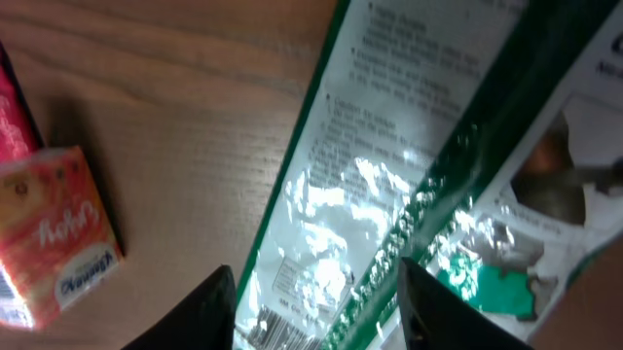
[request] How much lateral travel brings the tool tip in line with the orange box @ (59, 247)?
[reply] left 11.9 cm
[request] Along the line the hand is pointing, how far ahead of the fingertips does the orange box @ (59, 247) lie?
[reply] 4.8 cm
